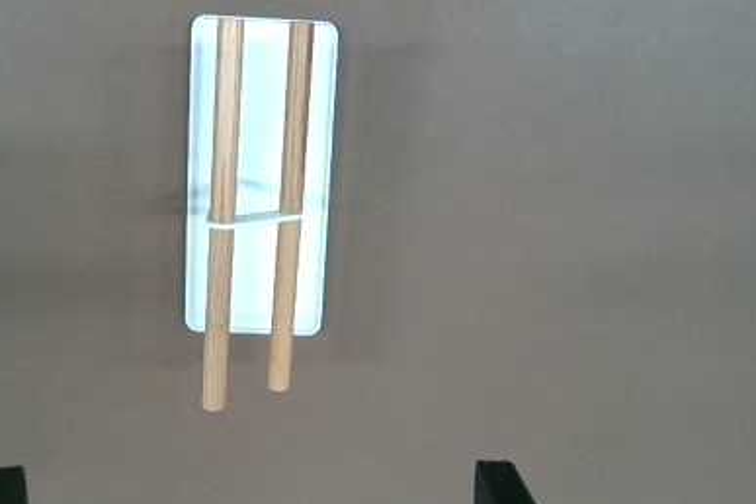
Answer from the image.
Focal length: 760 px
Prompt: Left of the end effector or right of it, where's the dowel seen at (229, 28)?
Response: The lateral correction needed for the dowel seen at (229, 28) is to the left.

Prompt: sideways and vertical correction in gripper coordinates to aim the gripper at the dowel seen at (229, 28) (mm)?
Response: To center the dowel seen at (229, 28) on the tool axis, the gripper moves 31 millimeters left and 130 millimeters up.

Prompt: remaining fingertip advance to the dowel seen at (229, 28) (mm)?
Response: The axial distance from the jaws to the dowel seen at (229, 28) is 265 millimeters.

